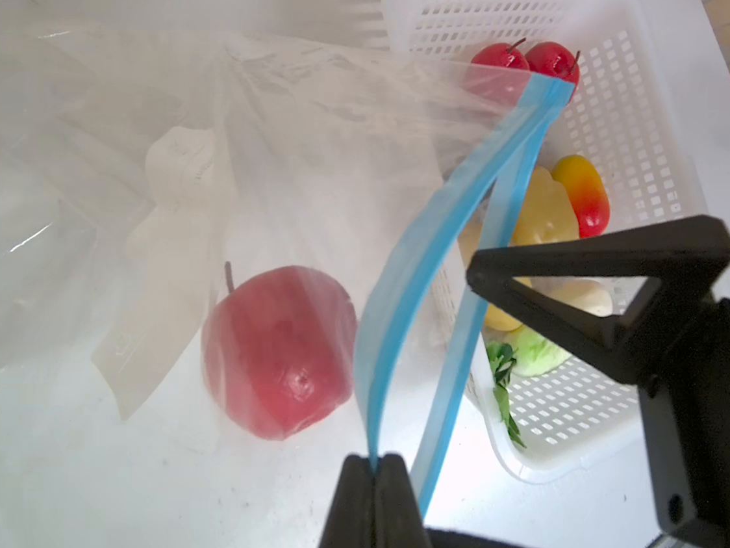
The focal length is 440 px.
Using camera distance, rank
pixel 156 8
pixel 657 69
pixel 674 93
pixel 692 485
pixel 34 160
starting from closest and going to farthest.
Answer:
pixel 692 485 → pixel 34 160 → pixel 156 8 → pixel 657 69 → pixel 674 93

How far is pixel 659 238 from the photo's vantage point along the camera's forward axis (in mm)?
138

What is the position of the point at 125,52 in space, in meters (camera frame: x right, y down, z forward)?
(-0.185, -0.160, 0.325)

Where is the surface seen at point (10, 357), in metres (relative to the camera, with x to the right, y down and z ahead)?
(-0.228, 0.048, 0.290)

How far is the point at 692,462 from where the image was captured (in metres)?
0.14

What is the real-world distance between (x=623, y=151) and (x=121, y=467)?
0.48m

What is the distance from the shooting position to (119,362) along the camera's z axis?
309 mm

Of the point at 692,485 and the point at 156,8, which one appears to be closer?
the point at 692,485

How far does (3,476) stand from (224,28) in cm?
33.2

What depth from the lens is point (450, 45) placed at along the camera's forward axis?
373 mm

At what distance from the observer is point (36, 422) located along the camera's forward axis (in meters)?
0.29

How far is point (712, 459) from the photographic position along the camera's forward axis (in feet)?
0.44

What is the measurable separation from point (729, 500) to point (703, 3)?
79.1 centimetres

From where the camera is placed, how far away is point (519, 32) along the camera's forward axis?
0.39 meters

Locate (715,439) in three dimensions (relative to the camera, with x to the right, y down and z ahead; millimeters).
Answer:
(108, 47, 136)

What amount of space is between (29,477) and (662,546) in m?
0.55

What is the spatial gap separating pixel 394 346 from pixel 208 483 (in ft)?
0.90

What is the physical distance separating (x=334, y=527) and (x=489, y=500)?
14.19 inches

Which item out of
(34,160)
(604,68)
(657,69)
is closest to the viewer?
(34,160)

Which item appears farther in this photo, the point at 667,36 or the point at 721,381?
the point at 667,36

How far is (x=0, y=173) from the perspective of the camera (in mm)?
295

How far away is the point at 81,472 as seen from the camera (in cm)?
29.8

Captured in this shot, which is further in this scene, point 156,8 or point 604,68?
point 604,68
